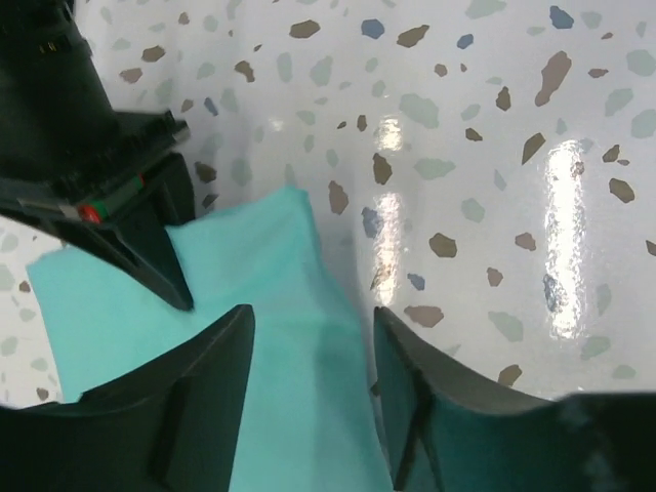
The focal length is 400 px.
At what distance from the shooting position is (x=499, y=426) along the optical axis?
0.044 meters

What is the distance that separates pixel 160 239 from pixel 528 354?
196 millimetres

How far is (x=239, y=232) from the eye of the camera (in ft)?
0.702

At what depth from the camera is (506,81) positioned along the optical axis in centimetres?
21.8

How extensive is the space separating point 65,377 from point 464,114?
310 millimetres

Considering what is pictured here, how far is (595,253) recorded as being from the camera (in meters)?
0.198

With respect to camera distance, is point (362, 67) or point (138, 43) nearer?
point (362, 67)

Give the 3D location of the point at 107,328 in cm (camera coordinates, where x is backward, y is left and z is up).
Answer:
(-25.7, 14.8, -5.1)

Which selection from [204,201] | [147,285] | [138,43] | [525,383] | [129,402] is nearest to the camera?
[129,402]

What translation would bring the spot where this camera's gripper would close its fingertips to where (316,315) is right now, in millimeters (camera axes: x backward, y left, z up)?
(-62, 2, -10)

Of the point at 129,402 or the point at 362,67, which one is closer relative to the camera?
the point at 129,402

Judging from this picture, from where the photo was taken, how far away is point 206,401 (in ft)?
0.296

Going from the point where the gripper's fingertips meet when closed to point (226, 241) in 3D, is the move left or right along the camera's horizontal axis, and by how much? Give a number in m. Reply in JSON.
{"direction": "left", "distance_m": 0.050}

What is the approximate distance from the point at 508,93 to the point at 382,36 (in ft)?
0.273

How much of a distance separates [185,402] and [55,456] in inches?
1.24

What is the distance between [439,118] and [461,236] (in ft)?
0.226

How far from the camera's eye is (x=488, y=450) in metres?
0.050

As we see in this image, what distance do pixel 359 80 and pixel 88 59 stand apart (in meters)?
0.143

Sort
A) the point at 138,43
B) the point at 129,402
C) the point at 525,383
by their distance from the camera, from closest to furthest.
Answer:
the point at 129,402 < the point at 525,383 < the point at 138,43

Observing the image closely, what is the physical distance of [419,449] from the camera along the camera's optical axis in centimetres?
7.5

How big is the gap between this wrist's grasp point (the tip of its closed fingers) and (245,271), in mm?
78

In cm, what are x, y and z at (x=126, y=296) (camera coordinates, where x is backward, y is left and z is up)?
(-24.8, 13.0, -3.0)

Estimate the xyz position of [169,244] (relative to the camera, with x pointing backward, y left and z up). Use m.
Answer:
(-0.209, 0.086, 0.003)

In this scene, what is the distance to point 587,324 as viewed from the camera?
19.6 cm

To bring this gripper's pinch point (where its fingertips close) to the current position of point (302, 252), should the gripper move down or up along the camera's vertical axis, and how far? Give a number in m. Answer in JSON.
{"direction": "up", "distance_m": 0.023}

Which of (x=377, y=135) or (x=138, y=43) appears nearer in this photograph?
(x=377, y=135)

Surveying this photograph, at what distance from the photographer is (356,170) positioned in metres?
0.238
